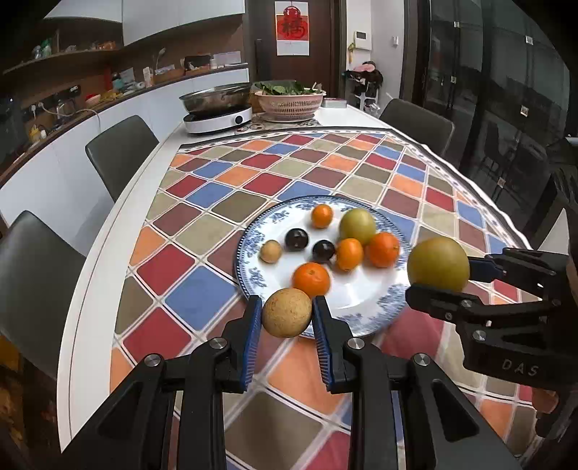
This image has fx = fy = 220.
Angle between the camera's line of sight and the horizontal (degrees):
44 degrees
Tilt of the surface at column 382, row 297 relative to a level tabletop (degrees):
19 degrees
